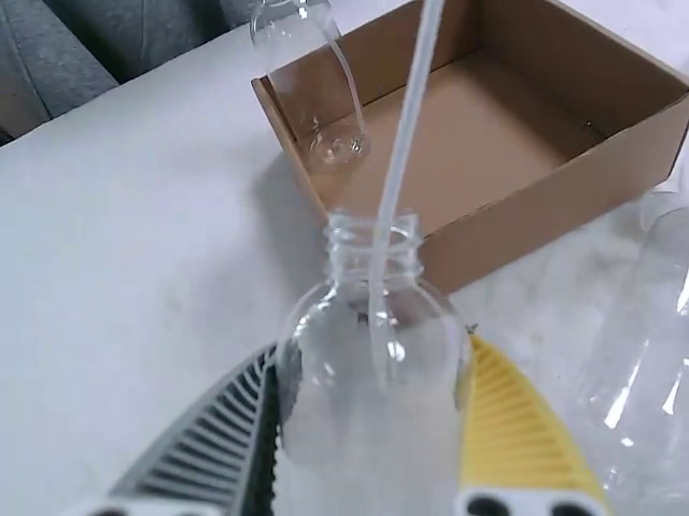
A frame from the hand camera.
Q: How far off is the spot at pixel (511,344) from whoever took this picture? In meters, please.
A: Its depth is about 0.226m.
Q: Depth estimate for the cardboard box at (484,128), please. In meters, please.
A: It's about 0.306m away.
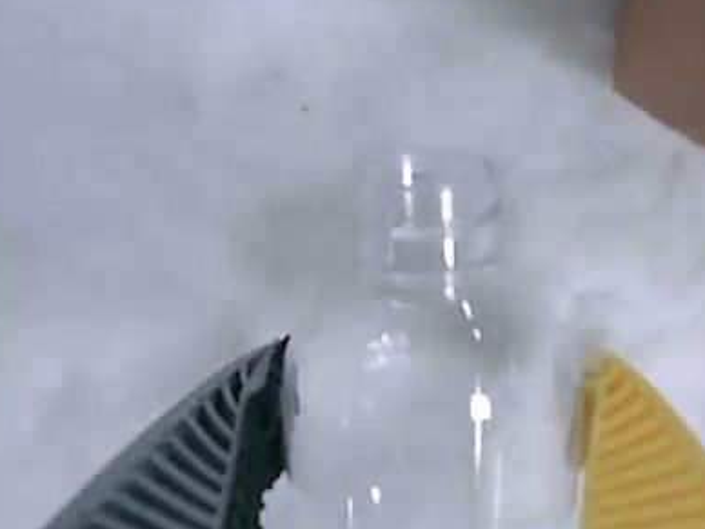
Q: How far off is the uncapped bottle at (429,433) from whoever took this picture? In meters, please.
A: Its depth is about 0.137m.
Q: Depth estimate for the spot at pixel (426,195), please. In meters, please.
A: It's about 0.129m away.
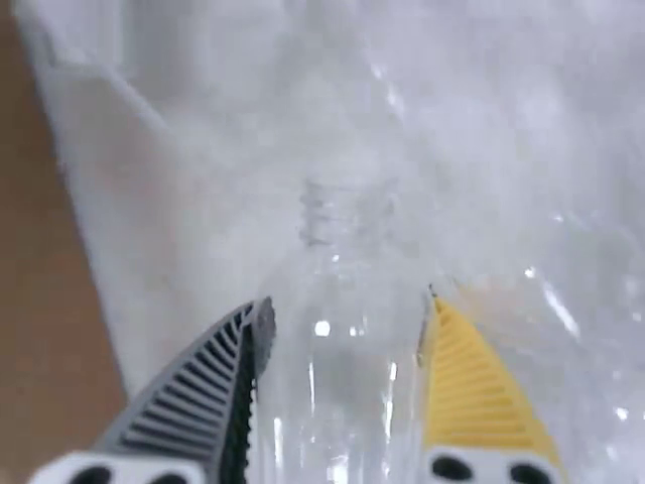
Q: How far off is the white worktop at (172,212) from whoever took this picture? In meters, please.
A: Its depth is about 0.143m.
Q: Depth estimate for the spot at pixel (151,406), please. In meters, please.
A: It's about 0.088m away.
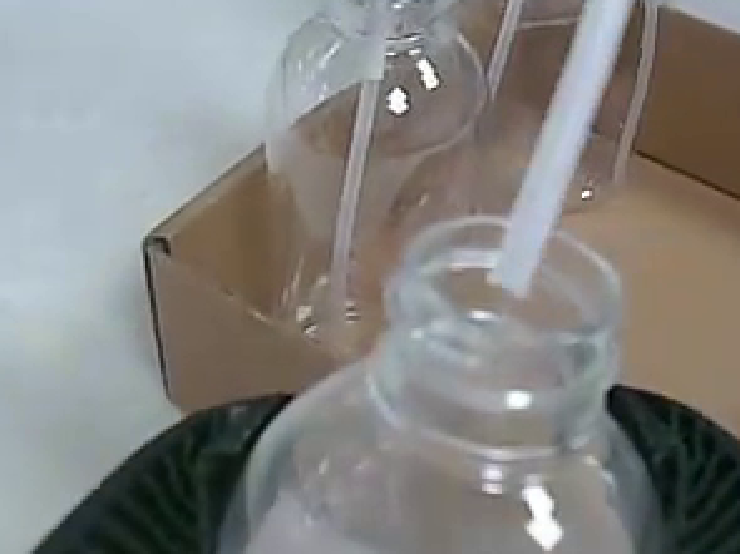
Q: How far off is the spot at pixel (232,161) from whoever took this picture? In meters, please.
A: Its depth is about 0.347m.
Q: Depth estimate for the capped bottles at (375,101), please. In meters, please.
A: It's about 0.208m away.
